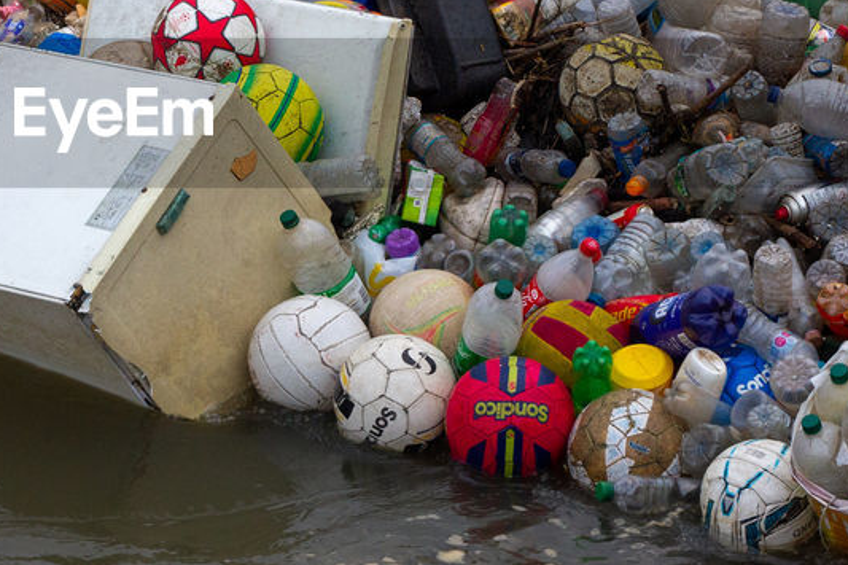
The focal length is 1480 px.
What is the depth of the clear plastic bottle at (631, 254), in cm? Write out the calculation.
Opposite edges: (637, 209), (624, 297)
Real size ~ 26.6 cm
Size in the image = sqrt((637 - 624)**2 + (297 - 209)**2) = 89 px
Distance = focal length * real size / size in the image = 1480 * 26.6 / 89 = 442.3 cm
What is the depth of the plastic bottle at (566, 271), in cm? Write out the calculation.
Opposite edges: (522, 301), (601, 257)
Real size ~ 26.9 cm
Size in the image = sqrt((601 - 522)**2 + (301 - 257)**2) = 90 px
Distance = focal length * real size / size in the image = 1480 * 26.9 / 90 = 442.4 cm
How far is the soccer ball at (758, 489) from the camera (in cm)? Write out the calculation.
Opposite edges: (700, 506), (812, 506)
Real size ~ 27.4 cm
Size in the image = 812 - 700 = 112 px
Distance = focal length * real size / size in the image = 1480 * 27.4 / 112 = 362.1 cm
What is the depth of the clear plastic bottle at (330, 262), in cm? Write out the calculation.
Opposite edges: (282, 211), (363, 314)
Real size ~ 38.8 cm
Size in the image = sqrt((363 - 282)**2 + (314 - 211)**2) = 131 px
Distance = focal length * real size / size in the image = 1480 * 38.8 / 131 = 438.4 cm
